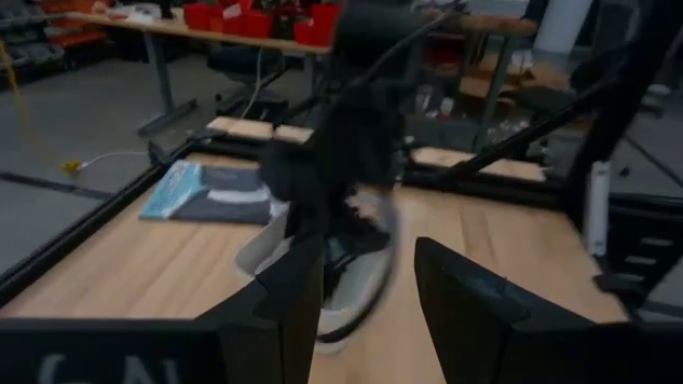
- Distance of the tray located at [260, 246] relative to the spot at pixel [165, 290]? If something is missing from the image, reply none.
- 0.14m
